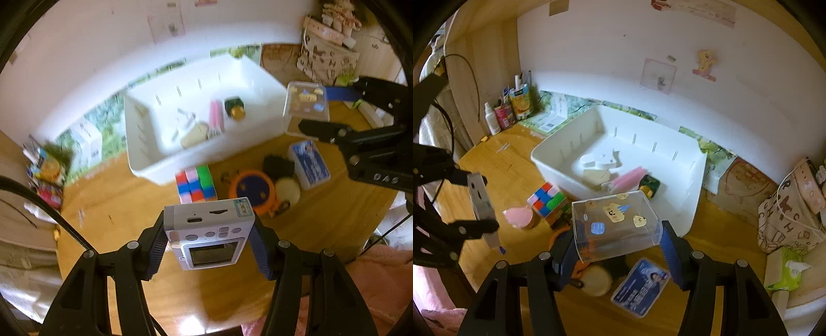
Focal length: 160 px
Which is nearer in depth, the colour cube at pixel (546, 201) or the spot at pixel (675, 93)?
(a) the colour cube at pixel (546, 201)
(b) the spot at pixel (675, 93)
(a) the colour cube at pixel (546, 201)
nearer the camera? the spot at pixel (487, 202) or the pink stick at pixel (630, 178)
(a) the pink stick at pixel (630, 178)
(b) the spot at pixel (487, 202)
(b) the spot at pixel (487, 202)
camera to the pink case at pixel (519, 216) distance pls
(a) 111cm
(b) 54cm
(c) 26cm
(c) 26cm
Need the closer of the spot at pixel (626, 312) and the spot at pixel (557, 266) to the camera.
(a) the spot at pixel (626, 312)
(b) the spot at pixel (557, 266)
(b) the spot at pixel (557, 266)
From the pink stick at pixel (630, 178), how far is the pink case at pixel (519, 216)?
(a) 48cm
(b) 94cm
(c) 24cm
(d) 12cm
(c) 24cm
